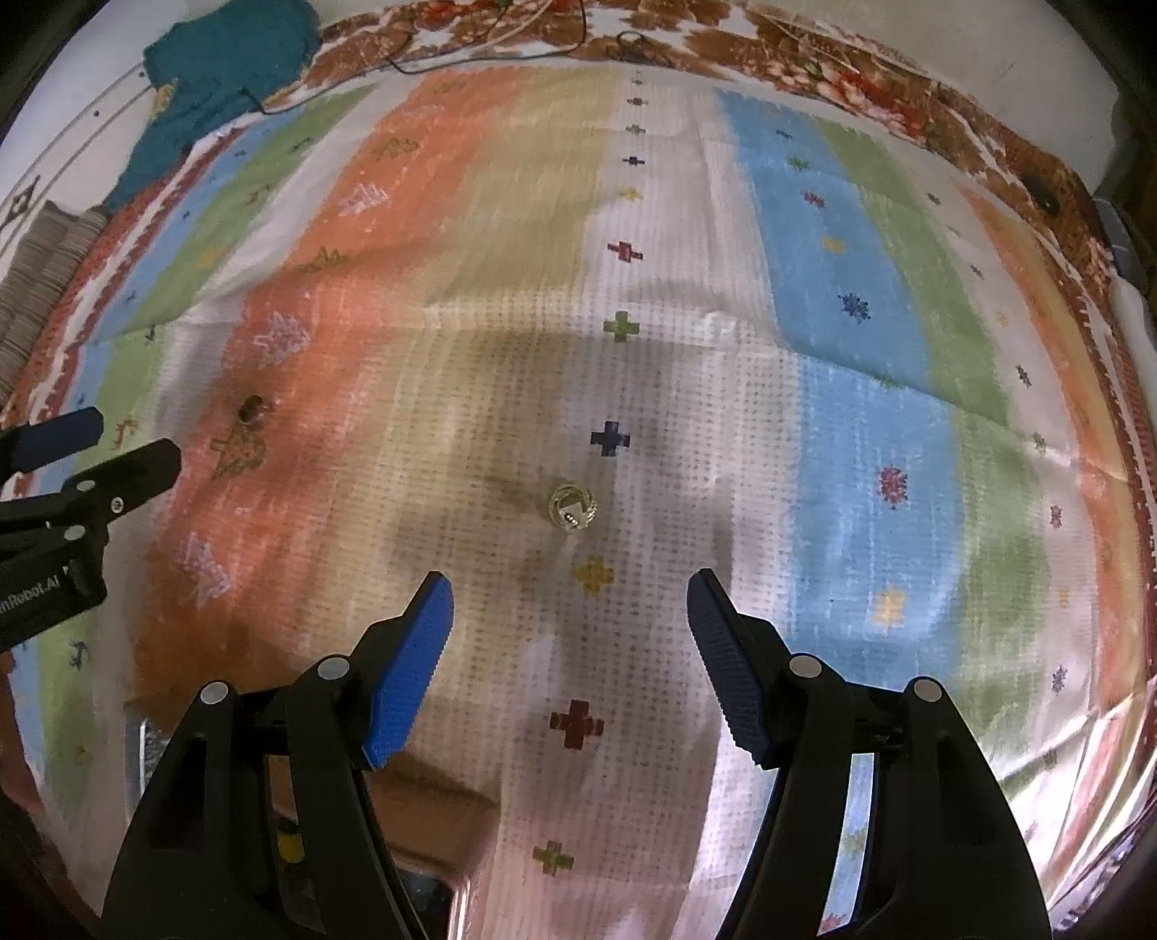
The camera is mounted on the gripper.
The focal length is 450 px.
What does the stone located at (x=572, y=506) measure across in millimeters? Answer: 19
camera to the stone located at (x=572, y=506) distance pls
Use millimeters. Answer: 175
